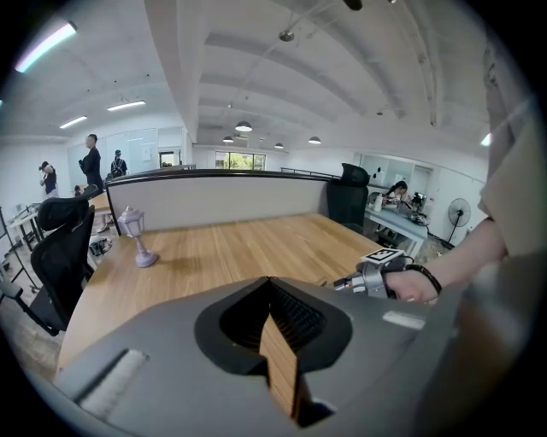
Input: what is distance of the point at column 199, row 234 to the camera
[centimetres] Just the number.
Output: 54
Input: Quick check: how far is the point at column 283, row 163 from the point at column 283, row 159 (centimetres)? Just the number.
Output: 23
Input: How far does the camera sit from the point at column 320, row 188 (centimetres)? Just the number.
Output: 94
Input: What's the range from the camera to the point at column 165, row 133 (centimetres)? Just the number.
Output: 353
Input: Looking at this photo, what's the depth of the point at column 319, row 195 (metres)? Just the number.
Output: 0.96
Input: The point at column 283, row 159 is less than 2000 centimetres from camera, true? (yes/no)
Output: Yes
